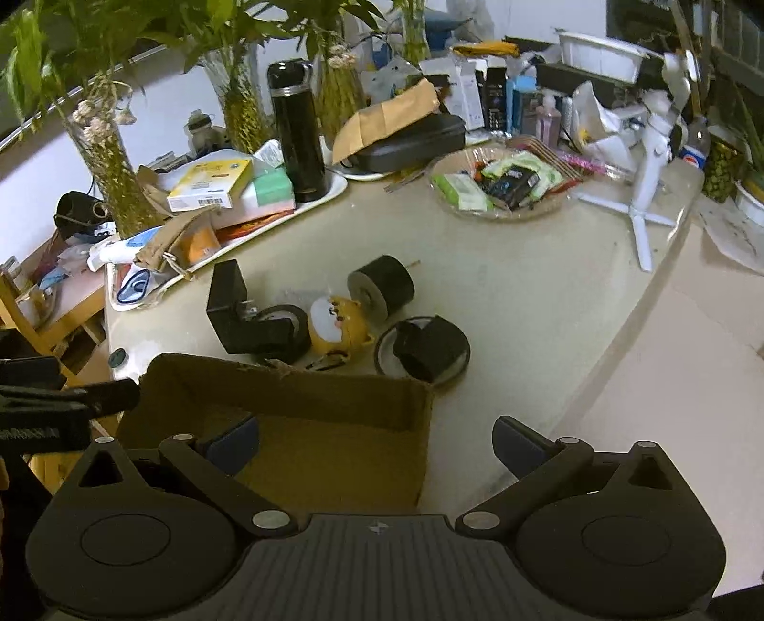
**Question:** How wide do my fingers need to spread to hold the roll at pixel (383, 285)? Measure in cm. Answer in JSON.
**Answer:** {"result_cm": 6}

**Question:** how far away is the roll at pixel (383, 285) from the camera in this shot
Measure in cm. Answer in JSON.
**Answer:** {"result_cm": 33}

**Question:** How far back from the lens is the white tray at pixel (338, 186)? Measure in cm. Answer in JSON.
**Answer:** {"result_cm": 56}

